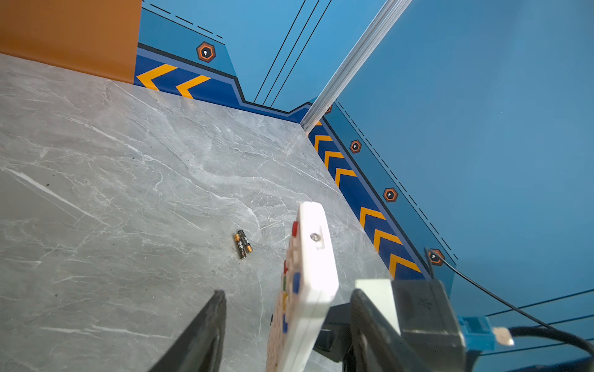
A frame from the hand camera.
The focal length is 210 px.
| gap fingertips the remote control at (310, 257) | 0.9 inches. |
